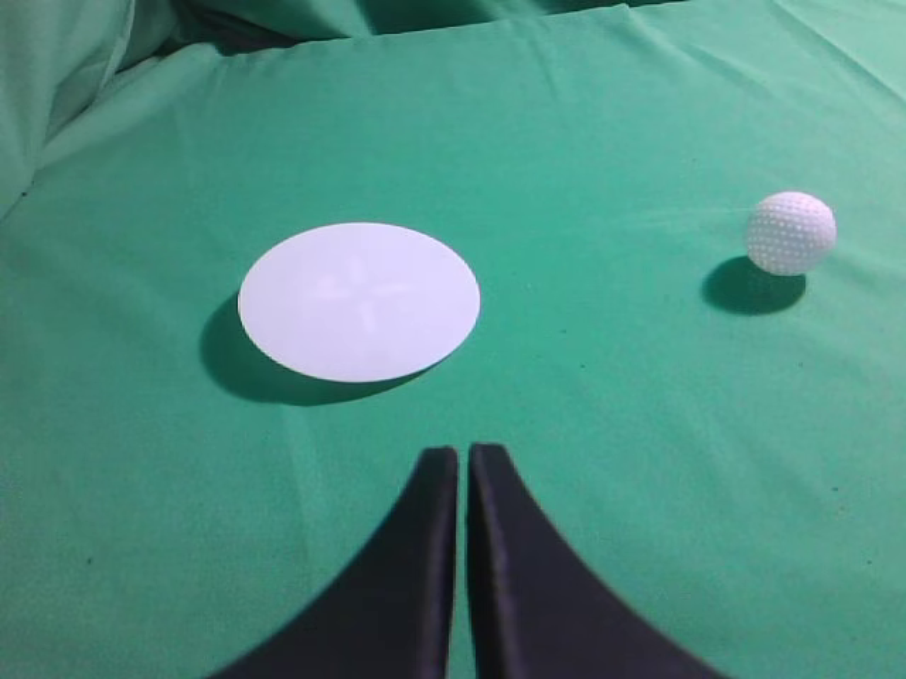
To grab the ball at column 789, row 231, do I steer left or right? I'm going with right.
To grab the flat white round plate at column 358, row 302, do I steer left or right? I'm going with left.
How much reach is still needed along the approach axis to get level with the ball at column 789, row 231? About 0.211 m along the axis.
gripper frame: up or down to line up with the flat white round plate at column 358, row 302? You'd move down.
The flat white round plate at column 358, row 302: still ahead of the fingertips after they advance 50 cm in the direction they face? No
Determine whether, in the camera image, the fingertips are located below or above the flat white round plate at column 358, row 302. In the camera image, the fingertips are below the flat white round plate at column 358, row 302.
